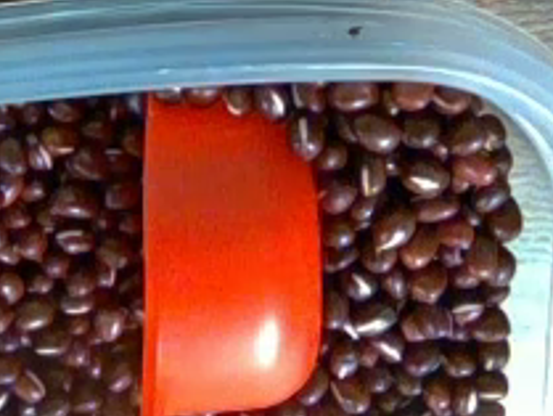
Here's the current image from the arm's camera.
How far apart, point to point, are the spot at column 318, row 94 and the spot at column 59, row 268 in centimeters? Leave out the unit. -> 5.5
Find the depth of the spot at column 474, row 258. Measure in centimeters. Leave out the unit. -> 15.1
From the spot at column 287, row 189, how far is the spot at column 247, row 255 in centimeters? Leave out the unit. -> 1.3
